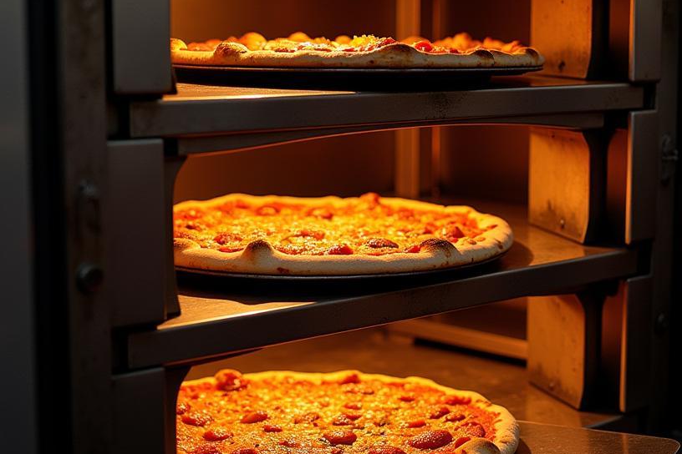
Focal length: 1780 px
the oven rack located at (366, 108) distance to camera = 5.2 ft.
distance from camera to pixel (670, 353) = 6.4 ft.
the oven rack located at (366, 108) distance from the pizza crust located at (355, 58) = 0.2 ft.
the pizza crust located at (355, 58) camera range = 5.3 ft.
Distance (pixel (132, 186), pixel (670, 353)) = 2.5 ft.
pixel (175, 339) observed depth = 4.8 ft.
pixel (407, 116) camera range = 5.3 ft.
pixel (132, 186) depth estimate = 4.7 ft.
